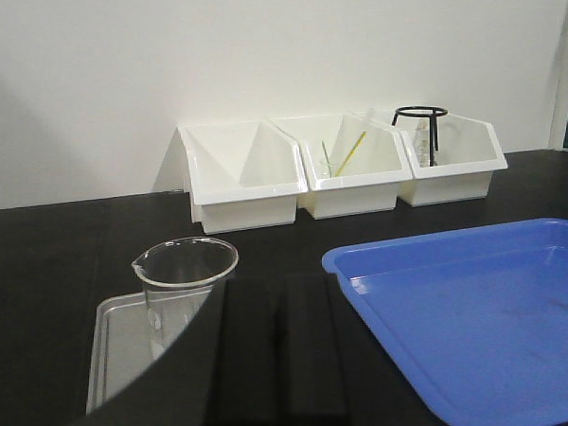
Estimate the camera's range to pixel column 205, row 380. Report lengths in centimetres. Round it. About 8 centimetres from the camera.
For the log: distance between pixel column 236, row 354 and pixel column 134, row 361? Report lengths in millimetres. Roughly 344 millimetres.
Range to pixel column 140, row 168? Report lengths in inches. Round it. It's roughly 31 inches from the lens.
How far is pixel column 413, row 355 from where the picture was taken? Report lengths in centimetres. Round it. Approximately 40 centimetres.
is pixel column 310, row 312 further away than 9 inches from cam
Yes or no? no
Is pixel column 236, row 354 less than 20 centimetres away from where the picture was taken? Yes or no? yes
